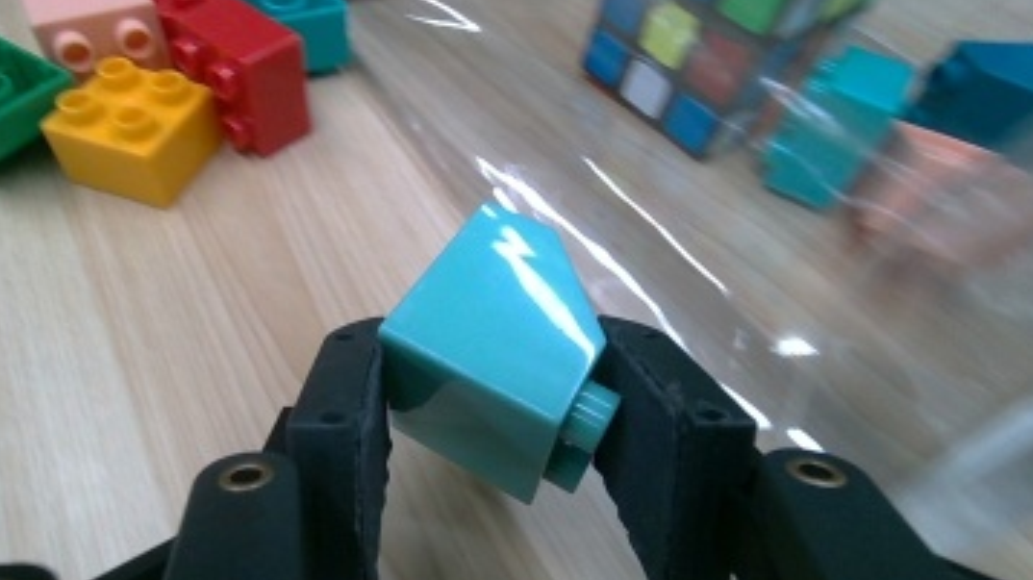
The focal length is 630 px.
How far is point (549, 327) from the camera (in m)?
0.079
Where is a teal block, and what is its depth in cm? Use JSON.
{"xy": [497, 359], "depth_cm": 7.7}
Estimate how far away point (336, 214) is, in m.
0.172
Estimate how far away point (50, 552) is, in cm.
11.7
